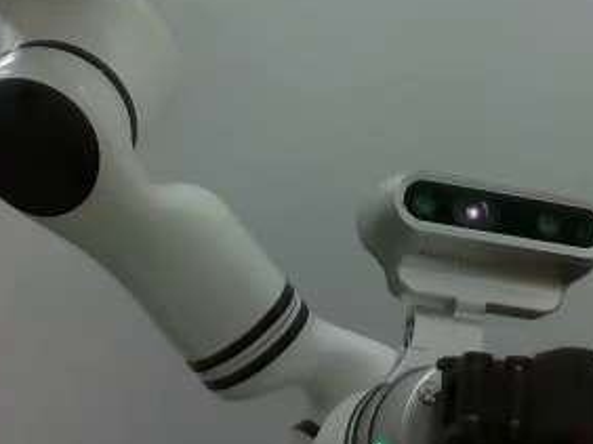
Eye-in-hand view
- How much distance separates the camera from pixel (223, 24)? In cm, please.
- 73.9 cm.
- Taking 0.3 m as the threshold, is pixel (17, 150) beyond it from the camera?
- Yes.
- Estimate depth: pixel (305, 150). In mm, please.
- 749 mm.
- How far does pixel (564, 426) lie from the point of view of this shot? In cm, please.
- 41.0 cm.
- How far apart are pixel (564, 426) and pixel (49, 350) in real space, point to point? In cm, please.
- 42.1 cm.
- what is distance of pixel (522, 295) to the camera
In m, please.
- 0.515 m.
